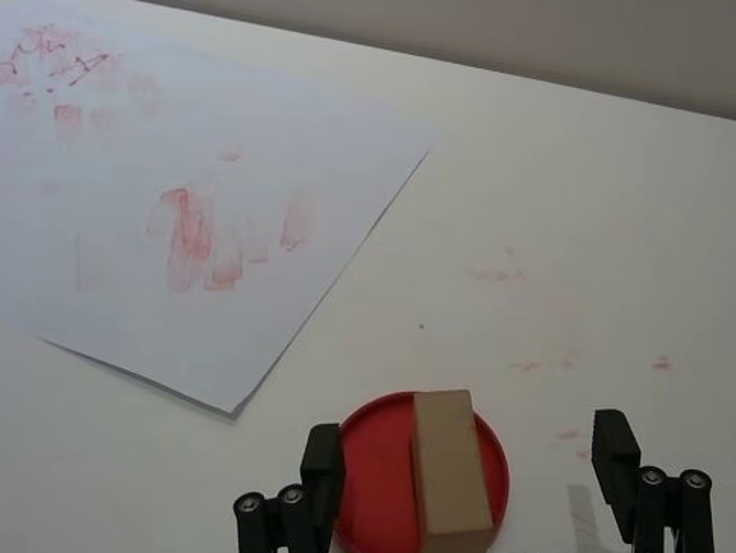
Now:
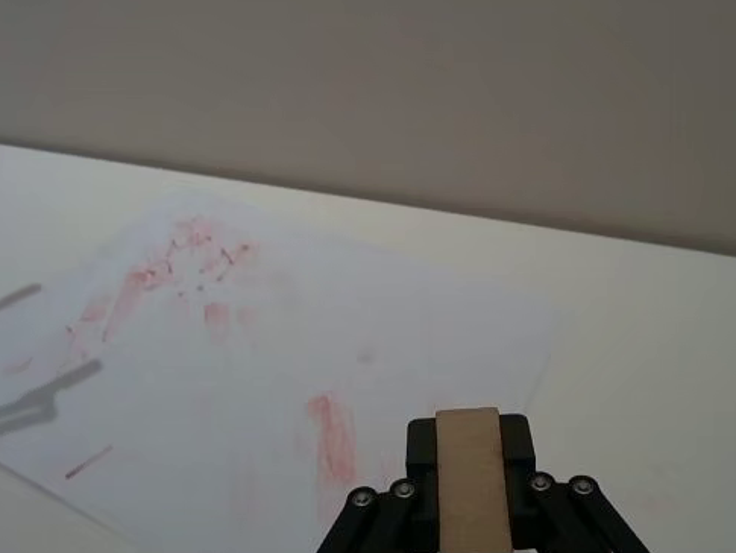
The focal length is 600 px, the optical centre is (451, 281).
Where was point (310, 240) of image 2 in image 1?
[177, 54]
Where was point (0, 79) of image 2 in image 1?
out of view
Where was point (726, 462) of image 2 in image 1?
[573, 251]
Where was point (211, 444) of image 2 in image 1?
[56, 225]
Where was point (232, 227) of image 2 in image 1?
[90, 37]
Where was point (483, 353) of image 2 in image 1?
[351, 159]
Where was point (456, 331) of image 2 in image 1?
[325, 140]
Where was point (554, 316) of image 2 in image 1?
[426, 132]
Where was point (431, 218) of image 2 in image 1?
[310, 42]
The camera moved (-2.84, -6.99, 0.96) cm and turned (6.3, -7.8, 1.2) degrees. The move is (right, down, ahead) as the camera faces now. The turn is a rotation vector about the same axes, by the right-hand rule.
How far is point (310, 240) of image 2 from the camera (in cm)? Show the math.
Same point in image 1: (177, 54)
Lens distortion: small
Corrected for the turn = (177, 54) rotated by (-6.3, 7.8, -1.2) degrees = (274, 140)
Parallax in y = 140 - 240 = -100 px
Pixels from centre = 140 - 281 = -141 px
Depth = (focal length × move down - pixels from centre × move ahead) / parallax = (600 × (-6.99) - (-141) × 0.96) / (-100) = (-4194 - (-135.36)) / (-100) = -4058.64 / (-100) = 40.6 cm
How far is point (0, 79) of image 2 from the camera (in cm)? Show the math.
Same point in image 1: out of view, so can't triangulate
Depth by eye ≈ 45.6 cm
